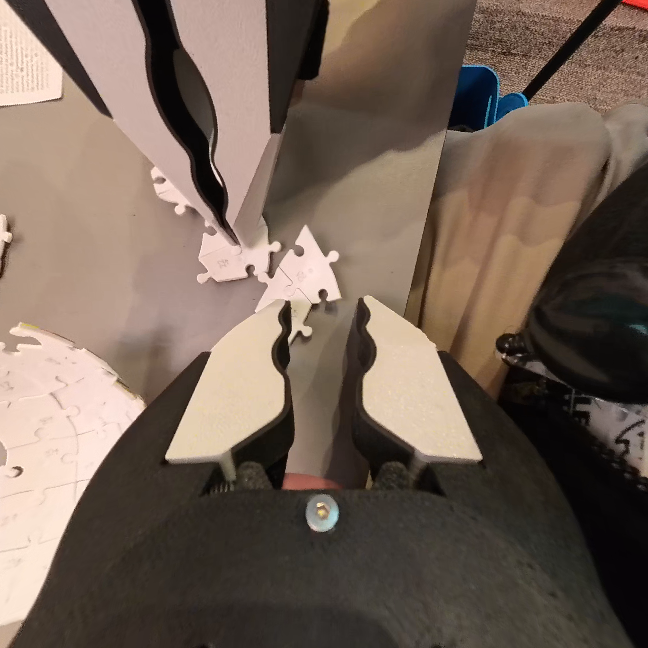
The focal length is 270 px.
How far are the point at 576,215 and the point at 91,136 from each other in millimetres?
270

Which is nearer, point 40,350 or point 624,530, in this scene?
point 624,530

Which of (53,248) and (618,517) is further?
(53,248)

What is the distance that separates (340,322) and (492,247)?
93mm

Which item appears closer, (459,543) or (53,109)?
(459,543)

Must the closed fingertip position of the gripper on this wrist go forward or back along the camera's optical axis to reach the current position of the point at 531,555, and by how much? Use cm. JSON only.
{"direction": "back", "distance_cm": 9.6}

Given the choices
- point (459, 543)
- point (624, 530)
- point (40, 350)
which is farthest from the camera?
point (40, 350)

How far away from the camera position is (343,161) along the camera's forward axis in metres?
0.15

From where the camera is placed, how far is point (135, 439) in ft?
0.21

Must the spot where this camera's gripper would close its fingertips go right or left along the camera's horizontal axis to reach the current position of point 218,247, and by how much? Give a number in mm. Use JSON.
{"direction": "left", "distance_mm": 58}

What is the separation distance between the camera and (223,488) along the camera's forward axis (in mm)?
65

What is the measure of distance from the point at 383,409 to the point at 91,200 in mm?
198

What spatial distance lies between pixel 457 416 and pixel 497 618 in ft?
0.12

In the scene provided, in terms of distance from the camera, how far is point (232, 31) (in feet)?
0.24

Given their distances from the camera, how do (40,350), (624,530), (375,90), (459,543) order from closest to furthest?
(459,543) < (624,530) < (40,350) < (375,90)

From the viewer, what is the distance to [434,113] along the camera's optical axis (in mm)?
146

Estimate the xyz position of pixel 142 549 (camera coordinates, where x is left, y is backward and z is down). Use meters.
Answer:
(0.030, -0.045, 0.037)

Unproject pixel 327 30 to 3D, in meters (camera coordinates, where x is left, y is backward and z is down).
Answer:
(-0.002, -0.152, -0.164)

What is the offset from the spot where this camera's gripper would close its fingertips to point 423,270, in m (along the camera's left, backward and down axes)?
(-0.059, -0.021, -0.022)

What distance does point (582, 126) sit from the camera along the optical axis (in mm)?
148

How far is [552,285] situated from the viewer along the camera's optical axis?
0.07 meters

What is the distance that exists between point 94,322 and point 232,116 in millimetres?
138

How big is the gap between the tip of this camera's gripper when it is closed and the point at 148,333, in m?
0.10

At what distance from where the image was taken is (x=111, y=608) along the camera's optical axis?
0.04m

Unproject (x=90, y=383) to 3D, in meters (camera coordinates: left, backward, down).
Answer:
(0.119, -0.139, 0.031)

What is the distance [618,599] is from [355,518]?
8.3 centimetres

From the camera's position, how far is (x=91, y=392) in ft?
0.47
